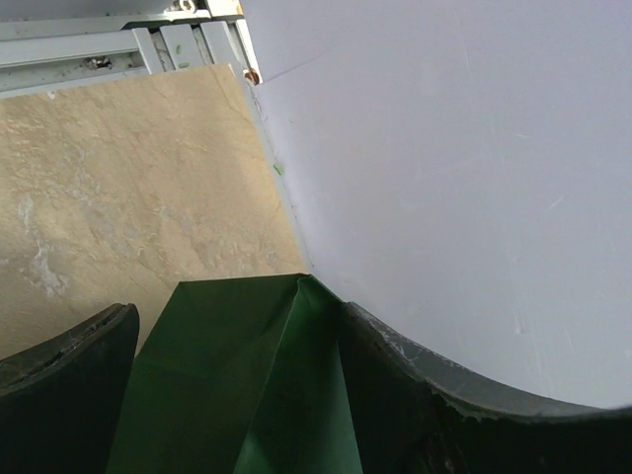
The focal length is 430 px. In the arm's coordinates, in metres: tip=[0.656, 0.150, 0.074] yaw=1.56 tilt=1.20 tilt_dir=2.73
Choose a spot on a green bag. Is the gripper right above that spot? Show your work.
Green bag: pixel (237, 407)
Spot straight below the gripper: (235, 310)
Error right in the picture ≈ -0.018 m
Error up in the picture ≈ -0.027 m
Picture right, in the arm's axes = (cos(yaw), sin(yaw)) = (cos(1.56), sin(1.56)) = (0.011, 1.000)
Picture up, in the arm's axes = (-sin(yaw), cos(yaw)) = (-1.000, 0.011)
Move = error right × picture right + error up × picture up = -0.018 × (0.011, 1.000) + (-0.027) × (-1.000, 0.011) = (0.027, -0.018) m
New position = tip + move = (0.656, 0.150) + (0.027, -0.018) = (0.683, 0.132) m
Length of the move = √(0.027² + (-0.018)²) = 0.032 m
Lined up (within 0.02 m)? 0.032 ≥ 0.02, so no
